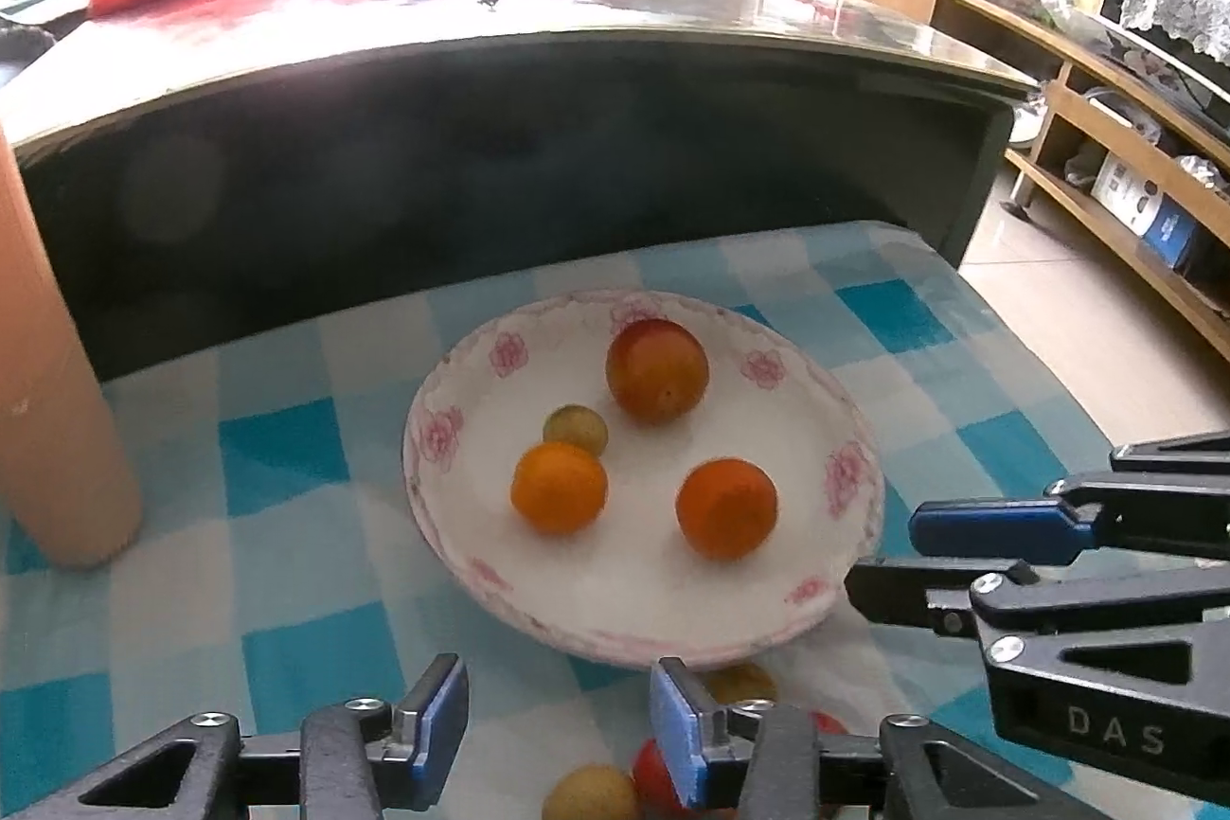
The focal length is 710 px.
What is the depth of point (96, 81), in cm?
23.7
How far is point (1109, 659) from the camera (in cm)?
9.4
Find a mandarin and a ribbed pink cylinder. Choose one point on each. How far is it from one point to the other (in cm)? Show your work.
Mandarin: pixel (725, 500), depth ≈ 23.8 cm
Ribbed pink cylinder: pixel (31, 415), depth ≈ 18.2 cm
Offset across the image ≈ 23.1 cm
Depth offset = 23.8 - 18.2 = 5.6 cm
Straight-line distance = √(offset across the image² + depth offset²) = √(23.1² + 5.6²) = 23.8 cm
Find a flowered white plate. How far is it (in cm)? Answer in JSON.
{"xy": [615, 595], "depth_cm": 24.9}
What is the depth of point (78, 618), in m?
0.230
